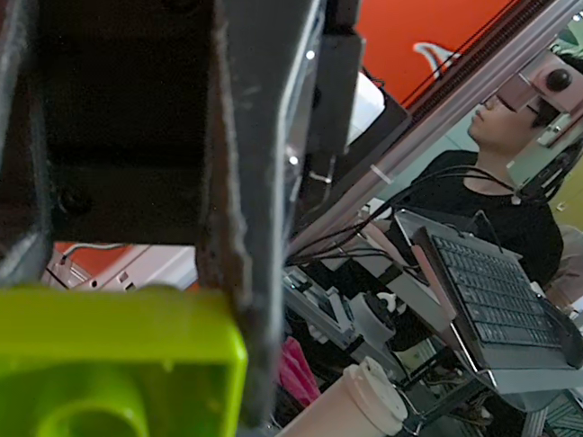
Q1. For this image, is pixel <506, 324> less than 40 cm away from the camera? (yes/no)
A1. No

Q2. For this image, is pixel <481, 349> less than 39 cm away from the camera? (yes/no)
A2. No

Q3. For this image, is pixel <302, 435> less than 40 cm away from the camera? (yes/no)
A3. No

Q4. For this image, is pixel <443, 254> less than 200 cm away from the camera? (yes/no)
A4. Yes

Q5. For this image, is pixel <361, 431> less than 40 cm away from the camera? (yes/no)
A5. No

